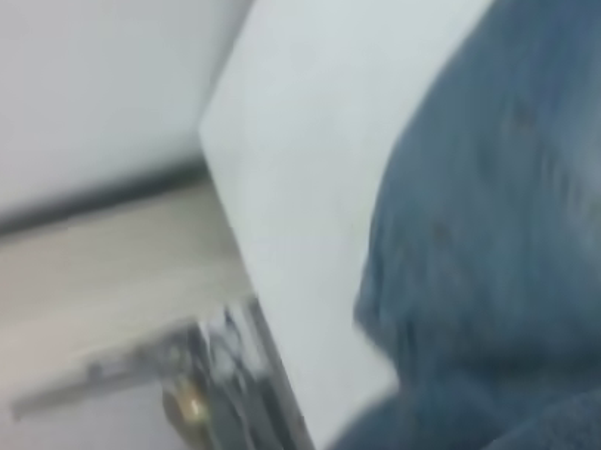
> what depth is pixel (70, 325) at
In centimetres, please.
99.3 cm
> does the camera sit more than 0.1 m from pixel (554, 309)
Yes
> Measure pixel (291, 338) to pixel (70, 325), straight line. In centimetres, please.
26.0 cm
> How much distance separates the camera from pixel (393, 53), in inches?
18.6 in
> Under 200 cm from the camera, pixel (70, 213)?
Yes
